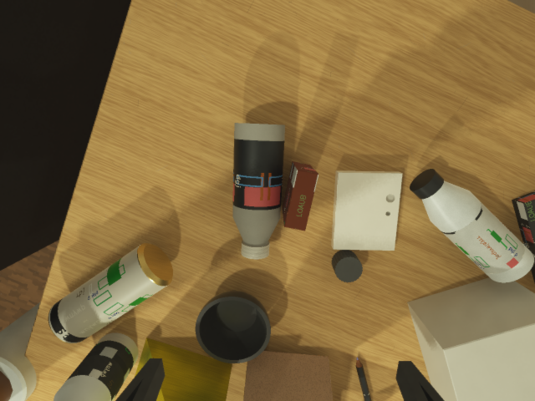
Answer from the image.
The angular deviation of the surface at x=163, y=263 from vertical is 0°.
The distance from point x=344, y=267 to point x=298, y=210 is 10.7 cm.
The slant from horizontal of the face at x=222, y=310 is 0°.
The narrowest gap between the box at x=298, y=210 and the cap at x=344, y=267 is 6.6 cm.
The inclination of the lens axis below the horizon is 77°.
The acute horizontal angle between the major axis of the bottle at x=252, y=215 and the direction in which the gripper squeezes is 87°.
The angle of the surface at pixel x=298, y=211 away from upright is 90°.
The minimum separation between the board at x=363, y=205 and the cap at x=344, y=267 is 0.4 cm.
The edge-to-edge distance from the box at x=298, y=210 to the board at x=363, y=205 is 2.9 cm.
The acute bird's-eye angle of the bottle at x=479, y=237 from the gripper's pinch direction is 43°.
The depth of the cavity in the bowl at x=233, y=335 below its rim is 3.3 cm.
